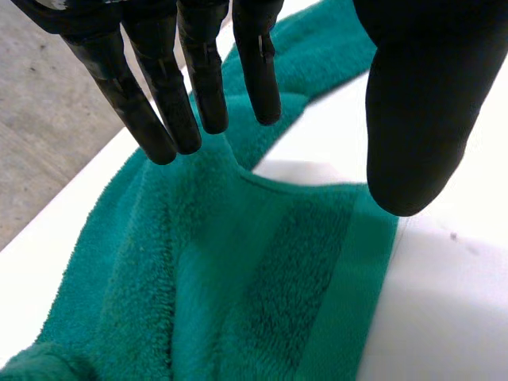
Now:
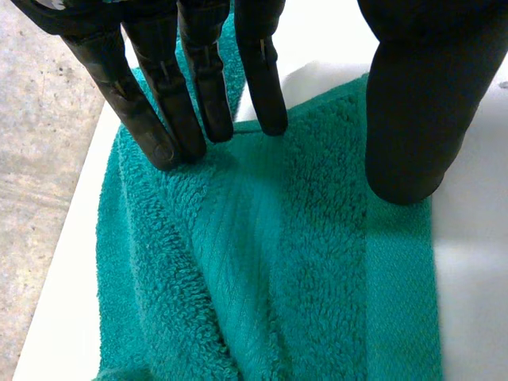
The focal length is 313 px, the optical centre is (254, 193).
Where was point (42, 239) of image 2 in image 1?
[28, 202]
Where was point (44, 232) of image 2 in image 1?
[33, 197]
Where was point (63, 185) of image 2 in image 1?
[71, 162]
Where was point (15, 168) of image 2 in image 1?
[38, 131]
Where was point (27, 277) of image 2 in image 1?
out of view
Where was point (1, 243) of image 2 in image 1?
out of view
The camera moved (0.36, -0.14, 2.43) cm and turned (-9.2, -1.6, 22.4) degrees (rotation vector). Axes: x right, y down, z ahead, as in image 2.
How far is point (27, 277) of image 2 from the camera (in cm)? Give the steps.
In image 1: out of view, so can't triangulate
Depth: about 46.7 cm
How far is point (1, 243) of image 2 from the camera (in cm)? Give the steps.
In image 1: out of view, so can't triangulate
Depth: about 44.2 cm
